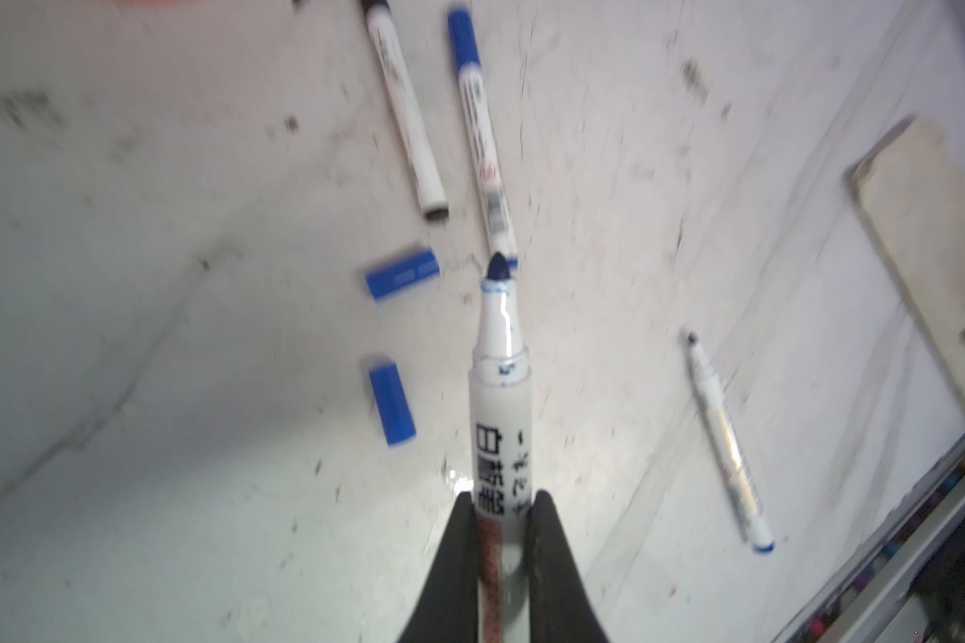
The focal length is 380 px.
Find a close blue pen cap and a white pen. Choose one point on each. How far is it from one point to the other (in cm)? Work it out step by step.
Close blue pen cap: pixel (461, 29), depth ≈ 20.6 cm
White pen: pixel (705, 378), depth ≈ 22.7 cm
Gap across the image ≈ 23.0 cm
Depth gap = 22.7 − 20.6 = 2.1 cm
Straight-line distance = √(gap across the image² + depth gap²) = √(23.0² + 2.1²) = 23.1 cm
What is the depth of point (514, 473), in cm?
8.1
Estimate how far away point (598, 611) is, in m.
0.202
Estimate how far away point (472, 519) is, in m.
0.082
